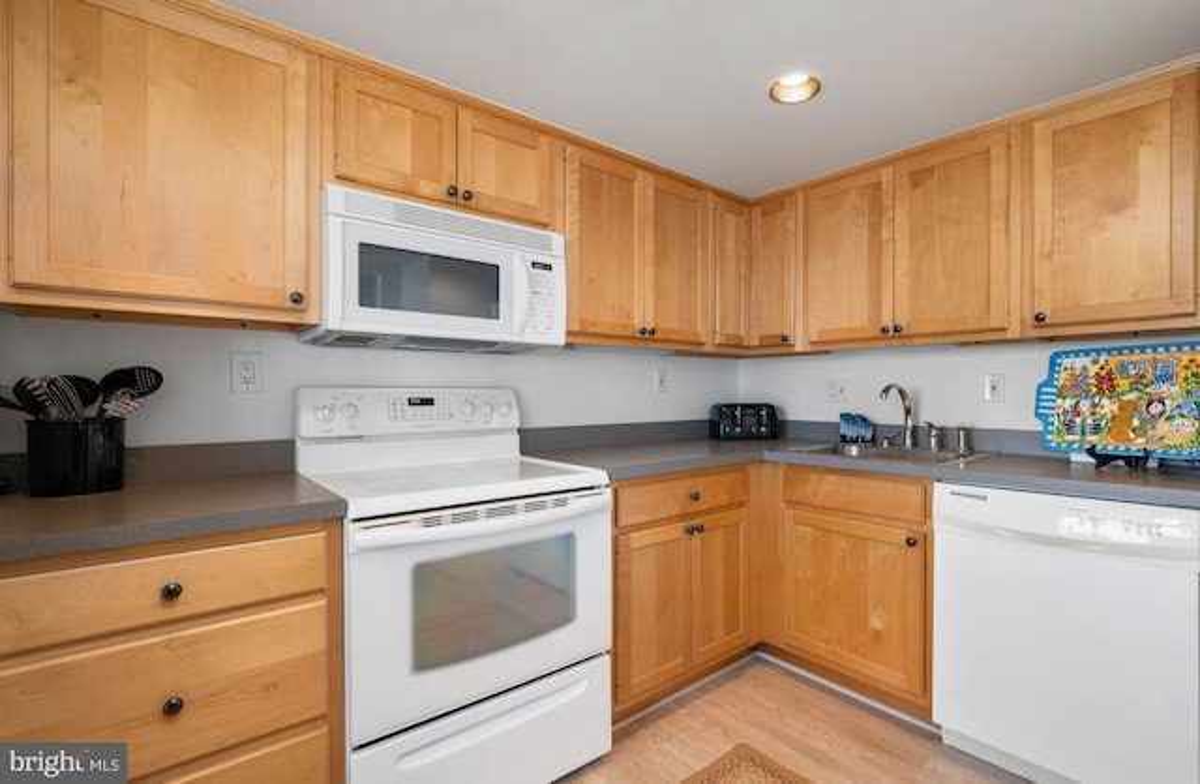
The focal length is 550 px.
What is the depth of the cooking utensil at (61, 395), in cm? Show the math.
Edge pixels: (63, 375), (63, 421)
Physical size ≈ 11.1 cm
Apparent size = 421 - 375 = 46 px
Distance = focal length * physical size / apparent size = 550 * 11.1 / 46 = 132.7 cm
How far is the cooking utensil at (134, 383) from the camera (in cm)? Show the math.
Edge pixels: (98, 385), (163, 380)
Physical size ≈ 17.6 cm
Apparent size = sqrt((163 - 98)^2 + (385 - 380)^2) = 65 px
Distance = focal length * physical size / apparent size = 550 * 17.6 / 65 = 148.9 cm
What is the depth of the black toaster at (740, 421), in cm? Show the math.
Edge pixels: (709, 421), (779, 421)
Physical size ≈ 36.2 cm
Apparent size = 779 - 709 = 70 px
Distance = focal length * physical size / apparent size = 550 * 36.2 / 70 = 284.4 cm
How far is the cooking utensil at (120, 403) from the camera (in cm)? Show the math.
Edge pixels: (100, 405), (140, 405)
Physical size ≈ 10.3 cm
Apparent size = 140 - 100 = 40 px
Distance = focal length * physical size / apparent size = 550 * 10.3 / 40 = 141.6 cm
